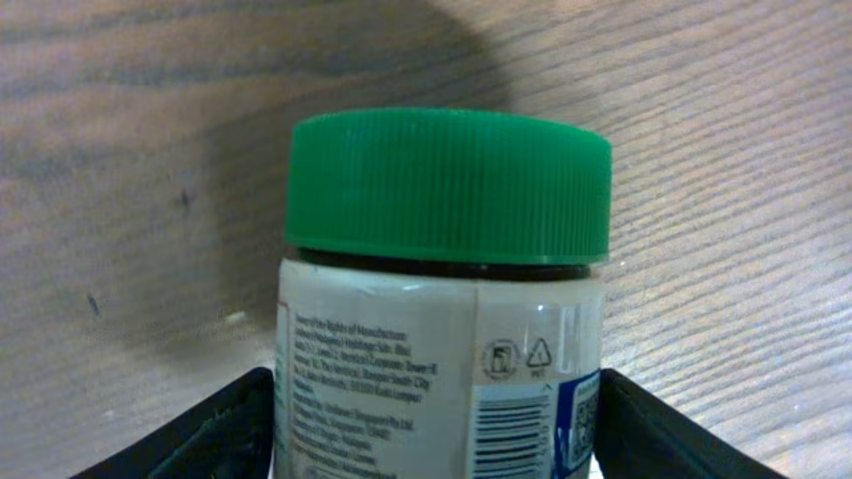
[INFO] the green lid at (442, 185) vertical displacement from fingertip boresight, wrist camera: Up by 5 centimetres.
[INFO] the barcode at (513, 421) lateral side relative to the gripper: Right.
[INFO] the green lid at (442, 185) depth (from camera): 7 centimetres.
